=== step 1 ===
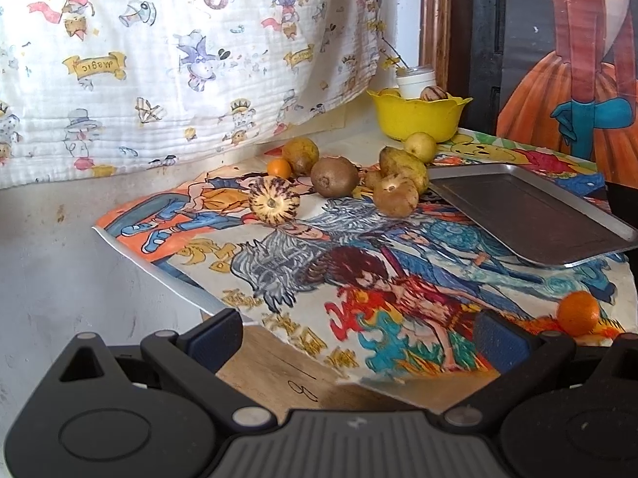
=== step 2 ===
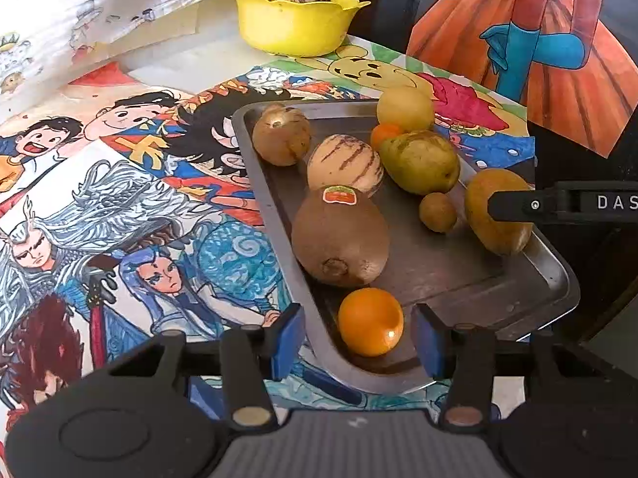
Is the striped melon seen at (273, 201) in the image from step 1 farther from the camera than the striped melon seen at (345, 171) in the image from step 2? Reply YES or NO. YES.
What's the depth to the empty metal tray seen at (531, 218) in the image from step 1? ~0.395 m.
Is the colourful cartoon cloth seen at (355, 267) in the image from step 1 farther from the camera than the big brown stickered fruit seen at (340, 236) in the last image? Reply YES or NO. YES.
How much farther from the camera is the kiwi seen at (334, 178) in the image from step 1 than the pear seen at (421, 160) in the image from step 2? 0.150 m.
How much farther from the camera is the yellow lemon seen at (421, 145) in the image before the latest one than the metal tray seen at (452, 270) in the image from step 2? 0.329 m.
